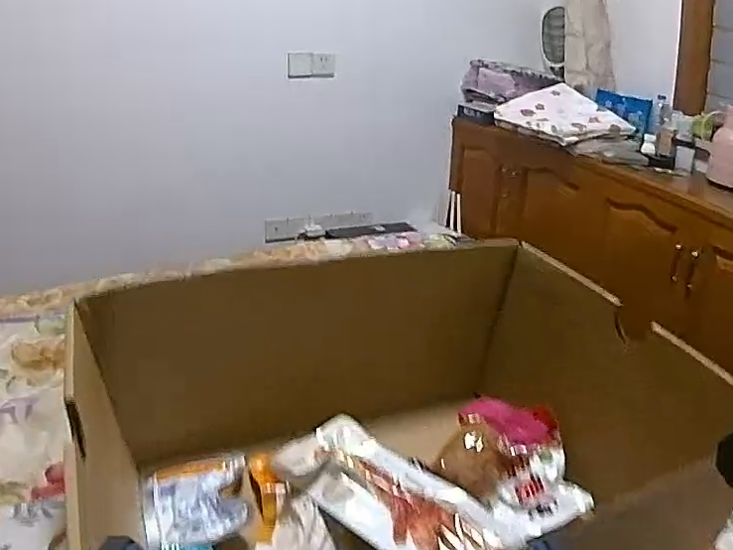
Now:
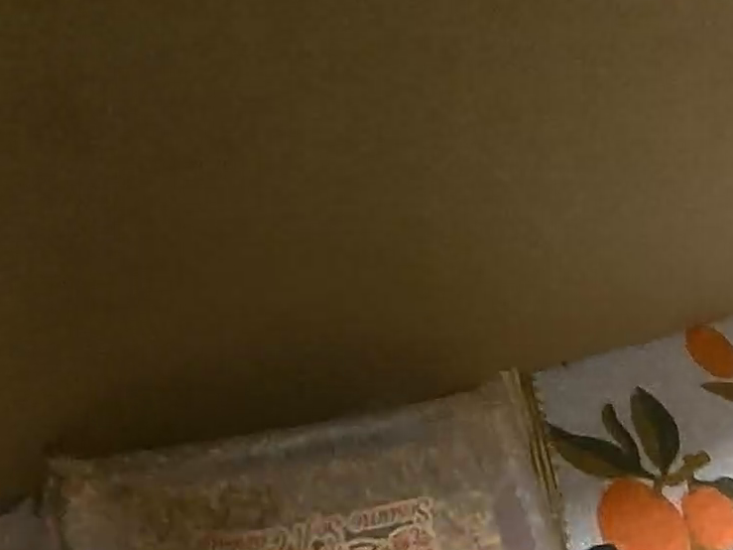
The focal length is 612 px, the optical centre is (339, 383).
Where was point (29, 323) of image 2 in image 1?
out of view
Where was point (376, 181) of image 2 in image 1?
out of view
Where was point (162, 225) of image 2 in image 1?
out of view
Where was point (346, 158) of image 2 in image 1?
out of view
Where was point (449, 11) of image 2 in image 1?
out of view
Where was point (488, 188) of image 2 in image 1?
out of view
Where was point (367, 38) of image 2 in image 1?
out of view
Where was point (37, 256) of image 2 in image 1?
out of view
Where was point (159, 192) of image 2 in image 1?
out of view
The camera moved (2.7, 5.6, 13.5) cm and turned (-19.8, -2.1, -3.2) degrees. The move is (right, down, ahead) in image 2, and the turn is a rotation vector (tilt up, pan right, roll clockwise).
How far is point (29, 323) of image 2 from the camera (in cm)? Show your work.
Same point in image 1: out of view, so can't triangulate
Depth ≈ 8.4 cm
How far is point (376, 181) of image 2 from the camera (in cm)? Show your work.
Same point in image 1: out of view, so can't triangulate
Depth ≈ 8.4 cm
